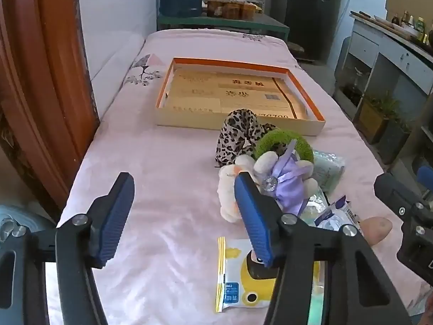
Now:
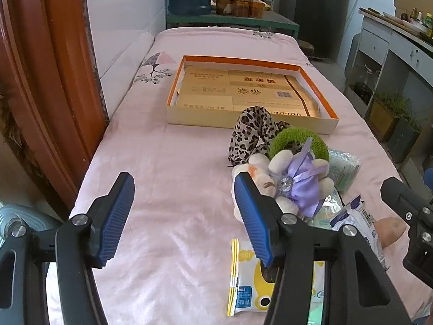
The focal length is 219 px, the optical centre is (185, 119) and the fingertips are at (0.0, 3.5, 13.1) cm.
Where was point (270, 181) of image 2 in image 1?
[255, 181]
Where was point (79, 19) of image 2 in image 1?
[71, 22]
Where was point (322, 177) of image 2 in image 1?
[306, 177]
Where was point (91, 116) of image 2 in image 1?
[82, 118]
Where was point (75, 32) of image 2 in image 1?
[67, 34]
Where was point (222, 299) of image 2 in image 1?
[209, 295]
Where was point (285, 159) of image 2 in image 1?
[270, 160]
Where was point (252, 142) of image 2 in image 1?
[239, 144]
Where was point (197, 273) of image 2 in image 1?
[186, 270]
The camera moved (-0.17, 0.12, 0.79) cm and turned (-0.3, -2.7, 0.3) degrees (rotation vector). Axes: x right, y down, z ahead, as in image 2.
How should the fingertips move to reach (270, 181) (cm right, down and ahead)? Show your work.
In image 1: (255, 181)
Lens distortion: too large to triangulate
Depth by eye ≈ 19.0 cm
Right of the camera ≈ 8.0 cm
Down from the camera ≈ 5.8 cm
From the fingertips = (right, down, depth) - fingertips = (8.0, 5.8, 19.0) - (0.0, 3.5, 13.1) = (8.0, 2.3, 5.9) cm
Between the fingers? no
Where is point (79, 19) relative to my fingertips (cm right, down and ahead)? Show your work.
In image 1: (71, 22)
Lens distortion: too large to triangulate
Depth by eye ≈ 25.7 cm
Right of the camera ≈ -14.9 cm
Down from the camera ≈ -14.0 cm
From the fingertips = (right, down, depth) - fingertips = (-14.9, -14.0, 25.7) - (0.0, 3.5, 13.1) = (-14.9, -17.5, 12.6) cm
Between the fingers? no
